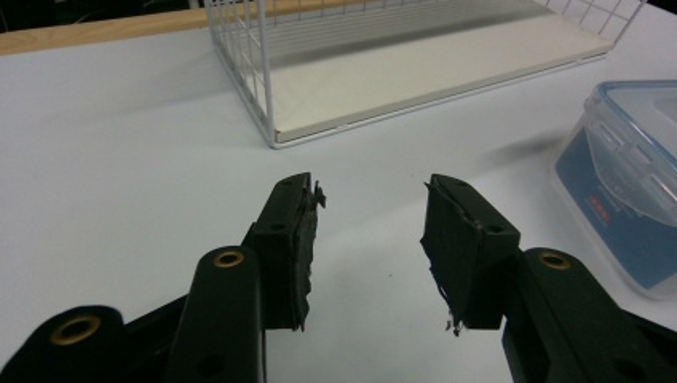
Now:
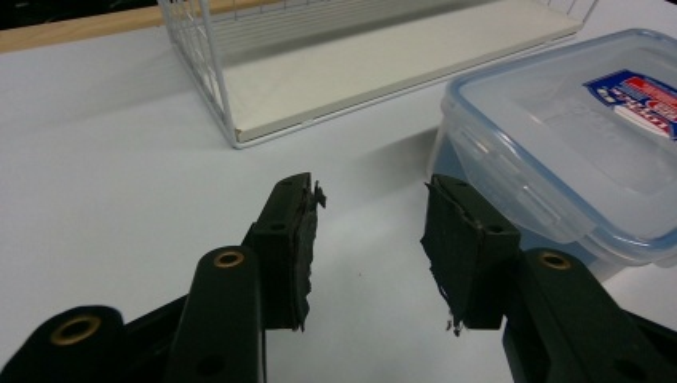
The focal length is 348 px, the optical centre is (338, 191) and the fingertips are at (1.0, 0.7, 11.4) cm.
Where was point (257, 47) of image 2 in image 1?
[296, 52]
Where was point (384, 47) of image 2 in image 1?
[416, 58]
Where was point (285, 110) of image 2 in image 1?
[321, 114]
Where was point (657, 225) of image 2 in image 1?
out of view
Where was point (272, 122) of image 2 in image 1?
[309, 124]
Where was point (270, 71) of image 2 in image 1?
[308, 76]
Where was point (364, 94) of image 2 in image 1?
[396, 104]
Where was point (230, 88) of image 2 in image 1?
[273, 90]
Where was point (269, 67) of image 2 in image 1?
[307, 72]
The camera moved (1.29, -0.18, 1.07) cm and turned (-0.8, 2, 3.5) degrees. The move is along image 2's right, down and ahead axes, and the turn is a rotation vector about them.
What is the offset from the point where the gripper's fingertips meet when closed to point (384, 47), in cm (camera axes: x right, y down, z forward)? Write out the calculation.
Match in image 1: (416, 58)
Lens distortion: small, but the point shifts too little to triangulate reliably
Estimated depth: about 31.4 cm
Right of the camera: about 4.1 cm
Down from the camera: about -13.2 cm
From the fingertips = (right, down, depth) - fingertips = (4.1, -13.2, 31.4) - (1.0, 0.7, 11.4) = (3.1, -13.9, 20.0) cm
Is that point where the fingertips would close? no
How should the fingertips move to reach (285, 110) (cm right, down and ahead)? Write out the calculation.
Match in image 1: (321, 114)
Lens distortion: small
Without the rotation = (321, 114) rotated by (0.8, -2, -3.5) degrees = (304, 110)
Parallax in x = 304 - 285 = 19 px
Pixels from centre = 304 - 338 = -34 px
Depth = (focal length * move right - pixels from centre * move ahead) / parallax = (348 * 1.29 - (-34) * 1.07) / 19 = (448.92 - (-36.38)) / 19 = 485.3 / 19 = 25.5 cm
Right of the camera = (x - centre x) * depth / focal length = (285 - 338) * 25.5 / 348 = -3.9 cm
Down from the camera = (y - centre y) * depth / focal length = (110 - 191) * 25.5 / 348 = -5.9 cm
From the fingertips = (right, down, depth) - fingertips = (-3.9, -5.9, 25.5) - (1.0, 0.7, 11.4) = (-4.9, -6.6, 14.1) cm
Is that point where the fingertips would close? no
